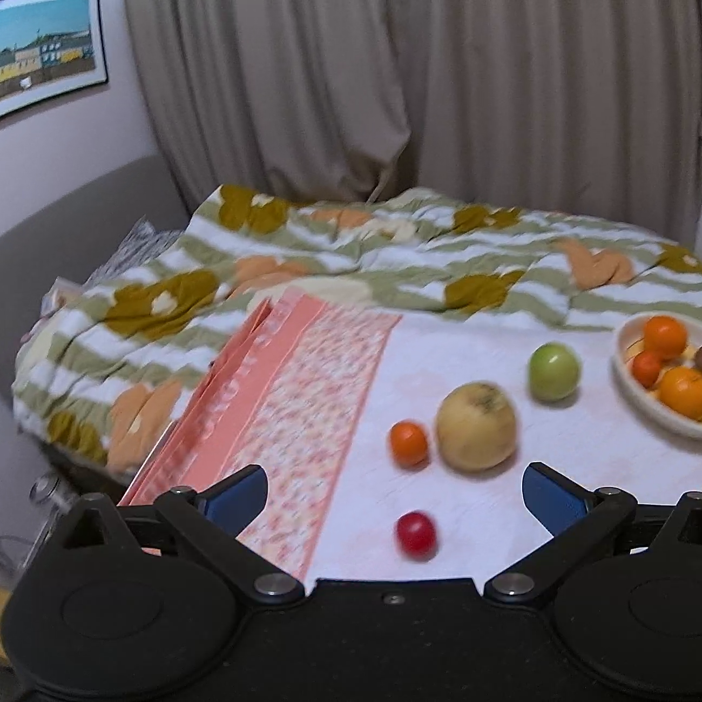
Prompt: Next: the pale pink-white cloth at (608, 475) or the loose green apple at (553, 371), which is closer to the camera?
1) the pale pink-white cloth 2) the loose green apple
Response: 1

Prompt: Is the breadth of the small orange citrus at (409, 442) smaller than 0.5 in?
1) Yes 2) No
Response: 2

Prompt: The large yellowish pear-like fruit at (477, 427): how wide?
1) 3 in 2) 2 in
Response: 1

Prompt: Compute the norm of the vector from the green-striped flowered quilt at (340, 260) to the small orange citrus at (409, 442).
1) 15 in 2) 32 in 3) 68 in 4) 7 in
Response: 2

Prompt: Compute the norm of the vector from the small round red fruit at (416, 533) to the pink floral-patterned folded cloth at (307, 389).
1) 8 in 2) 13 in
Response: 1

